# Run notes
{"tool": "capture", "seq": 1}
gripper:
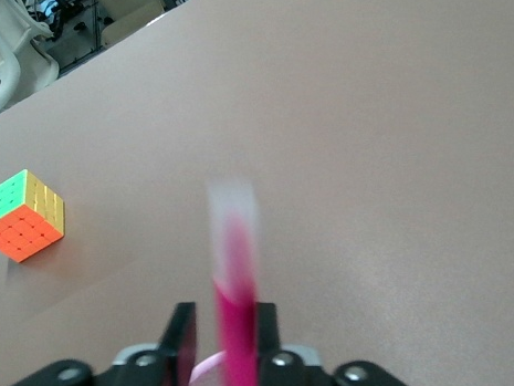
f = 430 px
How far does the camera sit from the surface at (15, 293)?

42.7 centimetres.

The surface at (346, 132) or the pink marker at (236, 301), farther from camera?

The surface at (346, 132).

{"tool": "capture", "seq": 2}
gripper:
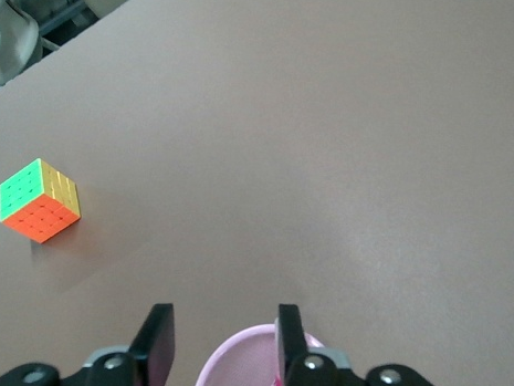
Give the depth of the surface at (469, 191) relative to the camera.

33.8 centimetres.

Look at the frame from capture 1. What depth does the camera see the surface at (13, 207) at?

41.4 centimetres.

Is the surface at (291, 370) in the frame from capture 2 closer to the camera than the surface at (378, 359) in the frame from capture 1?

Yes.

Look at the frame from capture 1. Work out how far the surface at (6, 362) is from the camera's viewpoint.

37.6 centimetres.

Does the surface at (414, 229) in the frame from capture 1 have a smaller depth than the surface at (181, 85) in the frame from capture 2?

Yes.

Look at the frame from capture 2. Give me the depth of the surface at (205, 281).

39.2 centimetres.

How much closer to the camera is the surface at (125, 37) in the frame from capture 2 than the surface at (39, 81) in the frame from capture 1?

87.6 centimetres.

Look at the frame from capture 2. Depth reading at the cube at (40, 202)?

45.6 centimetres.

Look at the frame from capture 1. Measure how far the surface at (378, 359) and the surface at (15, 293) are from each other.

35.7 centimetres.

